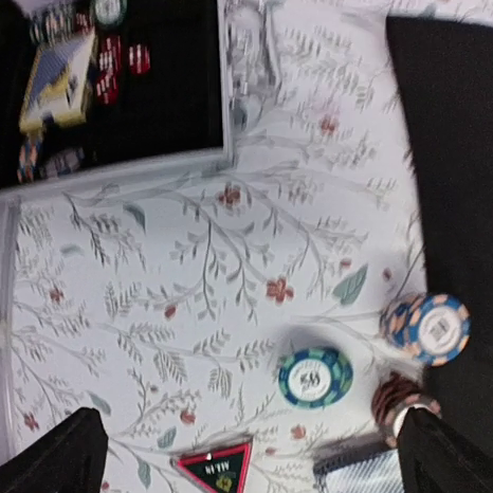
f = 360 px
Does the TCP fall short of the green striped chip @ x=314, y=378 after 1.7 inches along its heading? Yes.
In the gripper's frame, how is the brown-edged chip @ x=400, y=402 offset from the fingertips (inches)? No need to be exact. 4 to the right, then 3 down, then 3 forward
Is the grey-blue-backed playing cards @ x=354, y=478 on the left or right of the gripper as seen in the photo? right
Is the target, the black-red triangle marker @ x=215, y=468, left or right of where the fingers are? left
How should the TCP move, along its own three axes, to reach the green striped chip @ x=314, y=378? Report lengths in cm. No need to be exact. 4 to the right, then 8 down, then 10 forward
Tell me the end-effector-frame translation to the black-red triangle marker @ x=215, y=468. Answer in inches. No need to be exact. 1 to the left, then 6 down, then 3 forward
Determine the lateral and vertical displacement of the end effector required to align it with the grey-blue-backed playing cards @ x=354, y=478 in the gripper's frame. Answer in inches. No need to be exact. 3 to the right, then 6 down
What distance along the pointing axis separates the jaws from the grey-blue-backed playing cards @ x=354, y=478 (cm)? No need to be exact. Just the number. 6
